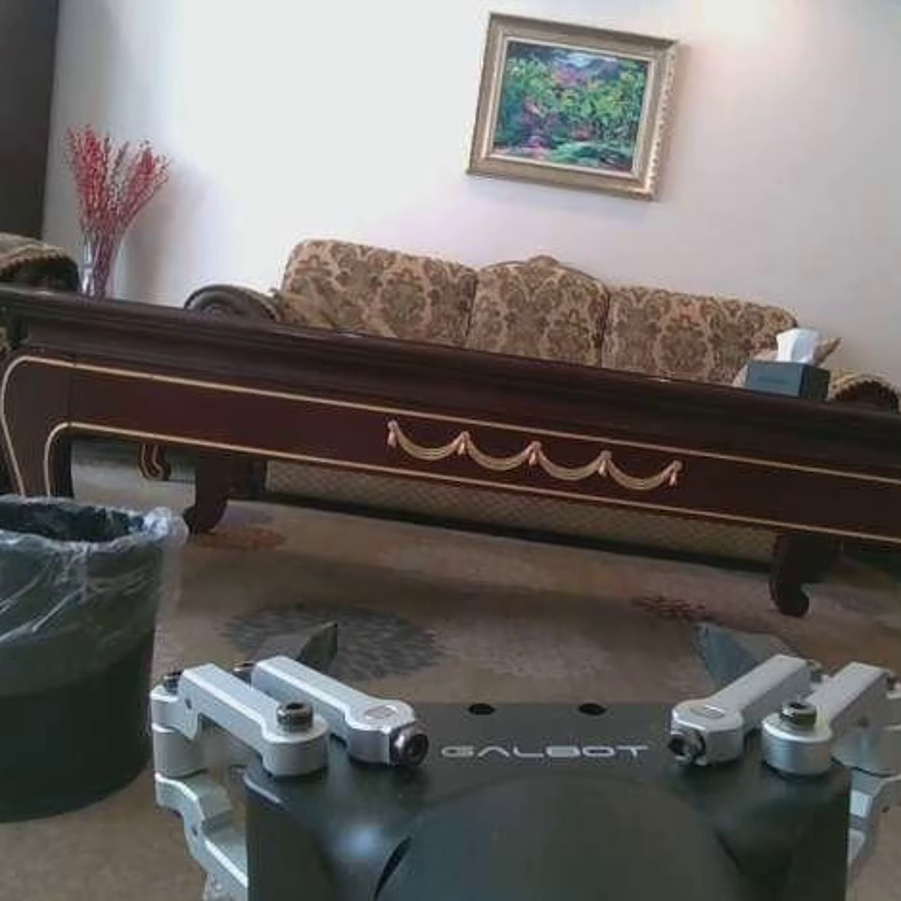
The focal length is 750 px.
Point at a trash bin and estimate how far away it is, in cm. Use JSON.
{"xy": [20, 612], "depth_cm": 65.1}
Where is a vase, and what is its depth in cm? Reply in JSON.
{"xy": [100, 248], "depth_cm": 297.3}
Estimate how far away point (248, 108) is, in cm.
308.7
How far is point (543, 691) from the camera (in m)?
1.158
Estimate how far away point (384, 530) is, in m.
2.186
